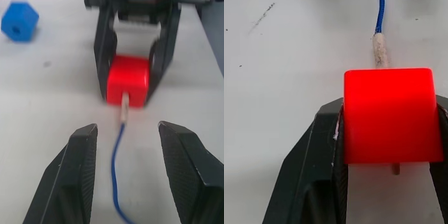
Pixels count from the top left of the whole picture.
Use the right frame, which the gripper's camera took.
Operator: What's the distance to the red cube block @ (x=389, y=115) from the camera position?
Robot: 0.077 m
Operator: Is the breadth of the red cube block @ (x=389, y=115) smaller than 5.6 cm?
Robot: yes
